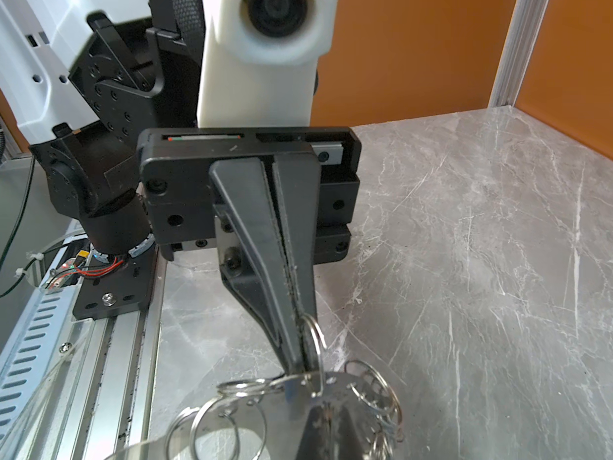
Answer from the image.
Estimate the camera's range to pixel <104, 293>. about 36.2 cm
Estimate the camera's range to pixel <607, 335>. about 29.6 cm
Estimate the camera's range to pixel <201, 383>. about 29.0 cm
Estimate the camera's range to pixel <192, 298>. about 36.0 cm
Estimate the camera's range to pixel <139, 311>. about 35.2 cm
Estimate the camera's range to pixel <551, 242>. about 39.1 cm
Not the pixel distance, the real one: how far is pixel <201, 383> from pixel <607, 335>? about 37.3 cm
